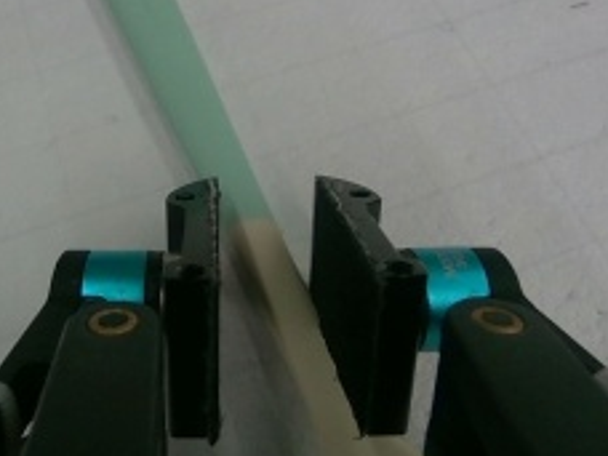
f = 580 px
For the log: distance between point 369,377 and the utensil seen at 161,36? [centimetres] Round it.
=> 9 cm.
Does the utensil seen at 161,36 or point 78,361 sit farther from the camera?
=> The utensil seen at 161,36.
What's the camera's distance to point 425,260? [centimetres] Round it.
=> 8 cm.
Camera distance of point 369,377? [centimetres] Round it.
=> 8 cm.
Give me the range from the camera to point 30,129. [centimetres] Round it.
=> 12 cm.
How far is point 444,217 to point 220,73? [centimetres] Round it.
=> 6 cm.
